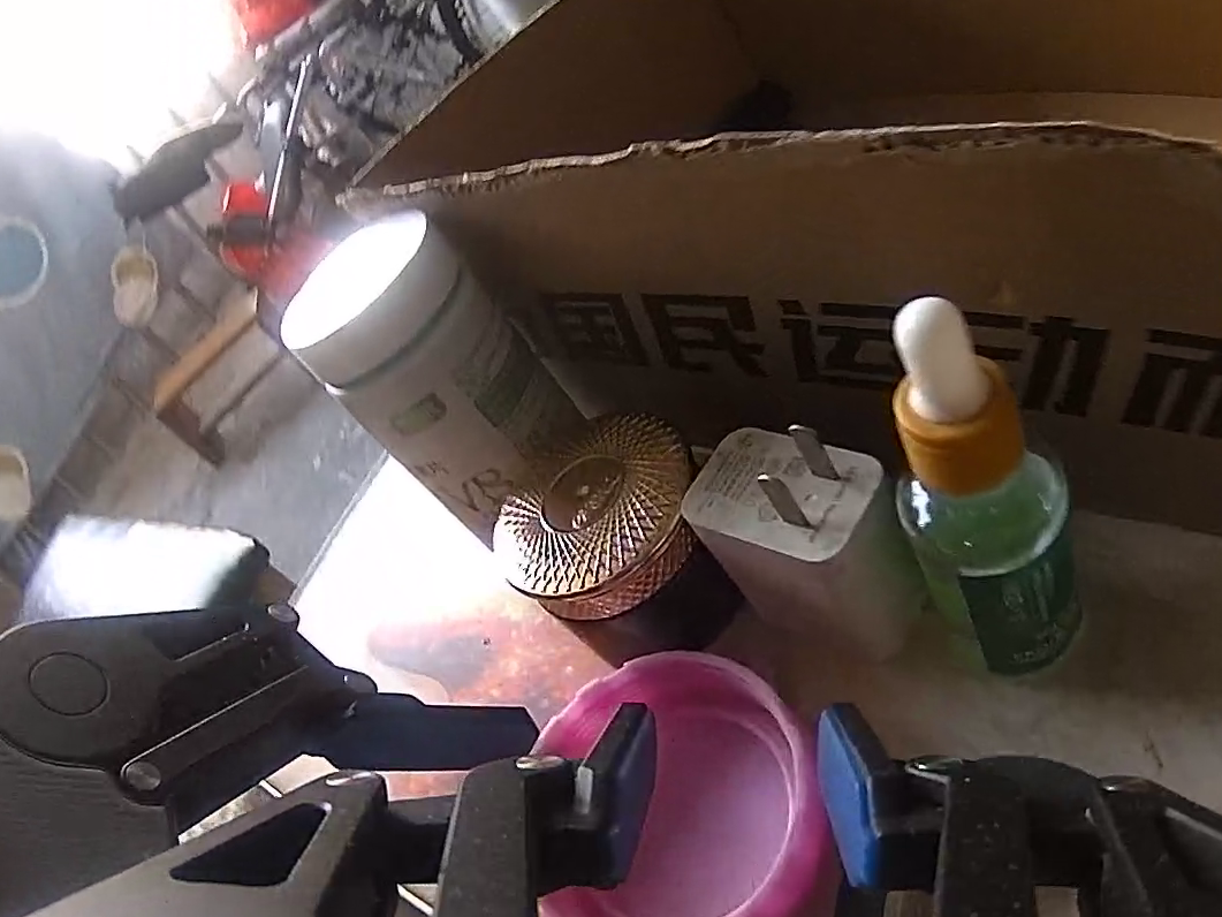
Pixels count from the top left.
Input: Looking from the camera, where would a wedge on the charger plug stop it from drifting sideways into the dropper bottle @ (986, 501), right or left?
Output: Right.
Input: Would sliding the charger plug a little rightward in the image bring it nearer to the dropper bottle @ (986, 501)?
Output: Yes.
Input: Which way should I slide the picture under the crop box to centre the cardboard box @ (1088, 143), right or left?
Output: Left.
